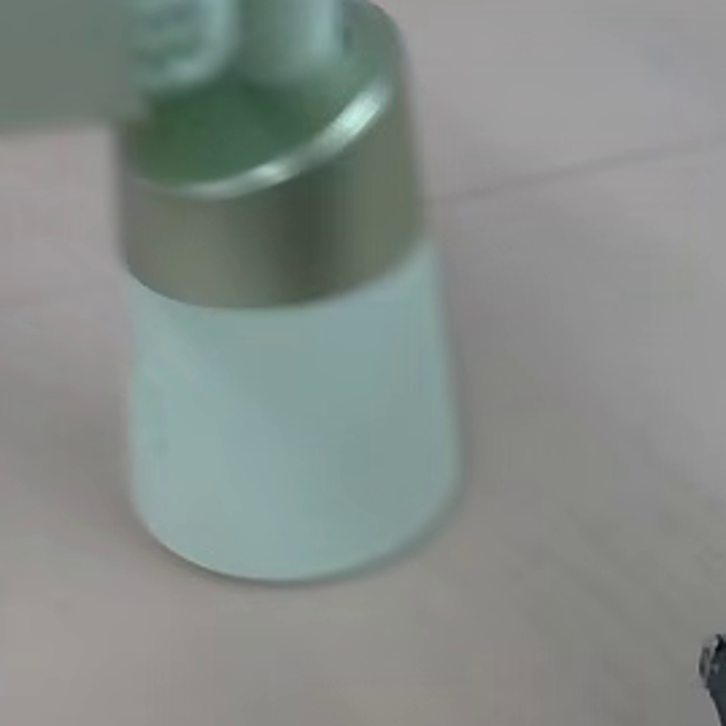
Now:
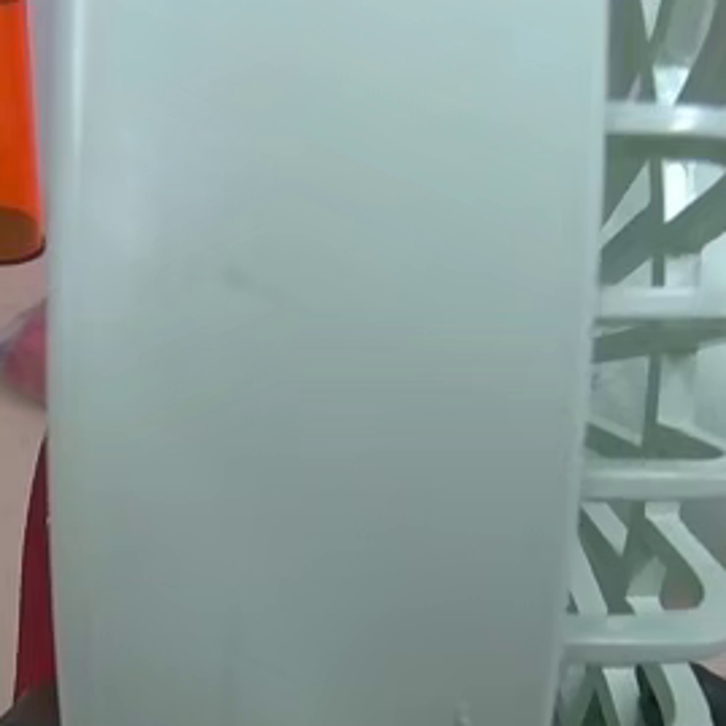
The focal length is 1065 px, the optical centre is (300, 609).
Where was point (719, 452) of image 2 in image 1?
out of view
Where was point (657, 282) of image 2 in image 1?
out of view
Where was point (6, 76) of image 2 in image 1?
out of view
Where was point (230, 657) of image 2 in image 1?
out of view
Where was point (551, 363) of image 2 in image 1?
out of view
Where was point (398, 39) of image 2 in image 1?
out of view
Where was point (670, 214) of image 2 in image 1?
out of view
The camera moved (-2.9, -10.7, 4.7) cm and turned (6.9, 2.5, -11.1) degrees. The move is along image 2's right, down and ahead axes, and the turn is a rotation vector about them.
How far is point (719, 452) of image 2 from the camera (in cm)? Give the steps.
In image 1: out of view, so can't triangulate
Depth by eye ≈ 6.9 cm
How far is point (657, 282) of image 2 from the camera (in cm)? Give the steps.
In image 1: out of view, so can't triangulate
Depth by eye ≈ 7.0 cm
